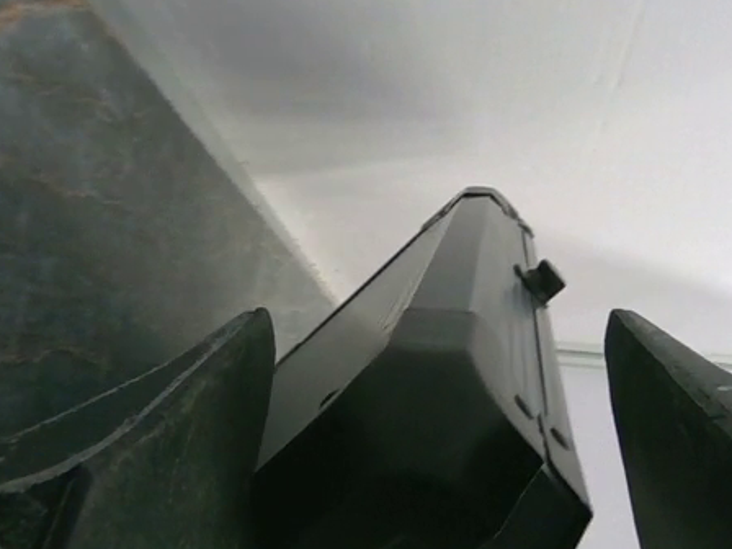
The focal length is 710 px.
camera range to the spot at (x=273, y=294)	58.1 centimetres
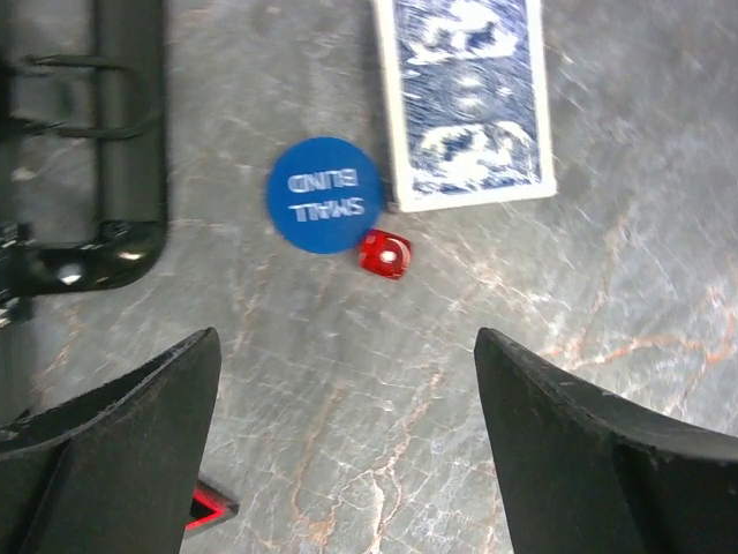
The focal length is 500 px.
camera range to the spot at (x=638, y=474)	6.5 centimetres
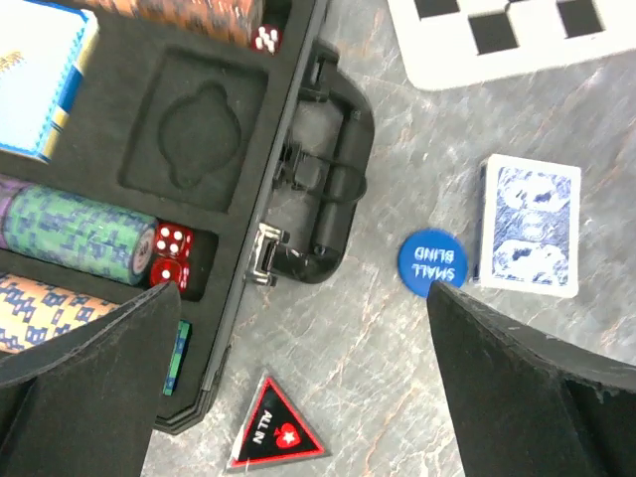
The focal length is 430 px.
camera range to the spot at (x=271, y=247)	24.8 centimetres
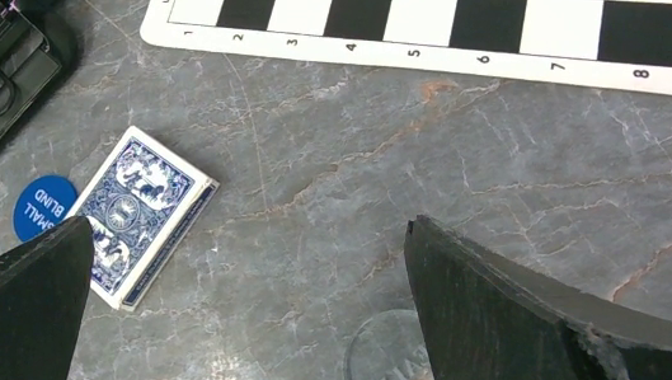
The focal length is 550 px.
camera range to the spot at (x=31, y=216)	33.4 centimetres
